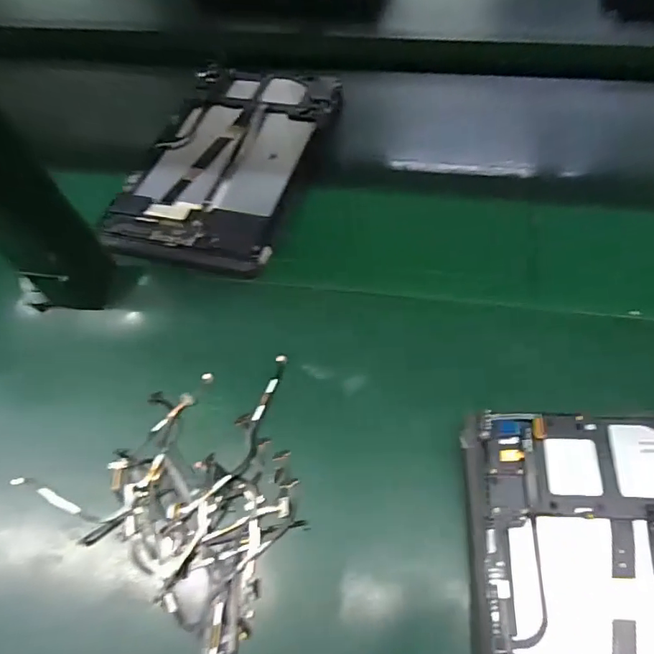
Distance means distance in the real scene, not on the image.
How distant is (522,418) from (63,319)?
1.162 ft

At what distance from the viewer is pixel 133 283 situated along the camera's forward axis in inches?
16.14

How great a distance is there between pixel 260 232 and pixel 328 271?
6.6 centimetres

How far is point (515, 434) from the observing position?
0.930 ft

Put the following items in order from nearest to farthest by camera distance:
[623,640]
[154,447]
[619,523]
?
[623,640] < [619,523] < [154,447]

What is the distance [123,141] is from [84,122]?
0.05 meters

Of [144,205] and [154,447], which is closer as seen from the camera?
[154,447]

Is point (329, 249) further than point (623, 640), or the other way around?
point (329, 249)

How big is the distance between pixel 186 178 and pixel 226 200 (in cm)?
5.7

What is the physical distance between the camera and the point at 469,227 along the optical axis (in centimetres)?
42.8

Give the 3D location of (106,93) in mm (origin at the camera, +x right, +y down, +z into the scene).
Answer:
(-262, -280, 628)

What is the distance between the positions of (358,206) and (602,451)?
28.1 centimetres

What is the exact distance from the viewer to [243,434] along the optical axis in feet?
1.10

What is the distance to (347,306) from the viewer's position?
40.0 centimetres

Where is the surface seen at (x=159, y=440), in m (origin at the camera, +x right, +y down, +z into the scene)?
(-0.112, 0.077, 0.343)

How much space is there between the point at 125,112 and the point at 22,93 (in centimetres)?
11.2

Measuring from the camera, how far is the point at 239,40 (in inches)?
29.17

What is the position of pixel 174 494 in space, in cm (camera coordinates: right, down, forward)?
(-9.6, 10.6, 32.2)

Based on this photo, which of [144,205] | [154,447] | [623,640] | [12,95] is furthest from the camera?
[12,95]

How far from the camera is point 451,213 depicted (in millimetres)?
438

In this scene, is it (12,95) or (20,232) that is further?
(12,95)

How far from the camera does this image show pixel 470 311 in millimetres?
400

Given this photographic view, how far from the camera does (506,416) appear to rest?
290 millimetres
